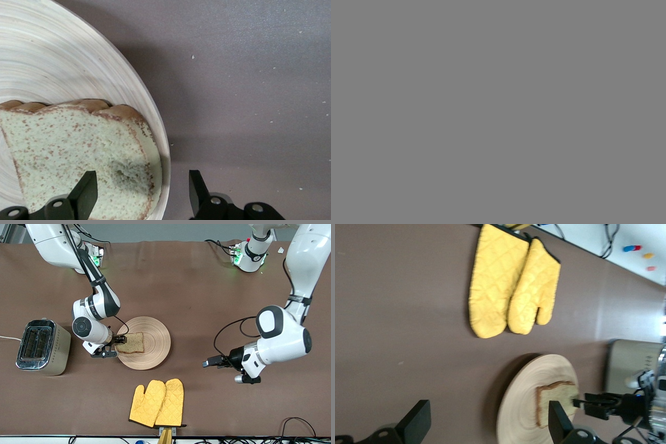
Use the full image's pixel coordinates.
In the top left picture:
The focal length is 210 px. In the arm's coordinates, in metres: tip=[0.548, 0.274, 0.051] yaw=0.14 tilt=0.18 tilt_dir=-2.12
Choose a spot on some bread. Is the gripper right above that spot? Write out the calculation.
Bread: at (73, 144)
Going straight down, the gripper lands at: (142, 178)
Error right in the picture: about -0.057 m
Error up in the picture: about 0.022 m
Picture right, in the arm's axes = (cos(yaw), sin(yaw)) = (cos(0.14), sin(0.14)) = (0.990, 0.140)
Picture up, in the arm's axes = (-sin(yaw), cos(yaw)) = (-0.140, 0.990)
Move = error right * picture right + error up * picture up = -0.057 * (0.990, 0.140) + 0.022 * (-0.140, 0.990) = (-0.060, 0.014) m
New position = tip + move = (0.548, 0.274) + (-0.060, 0.014) = (0.488, 0.288) m
Length of the move = sqrt((-0.060)^2 + 0.014^2) = 0.062 m
Lined up (within 0.02 m)? 0.062 >= 0.02, so no
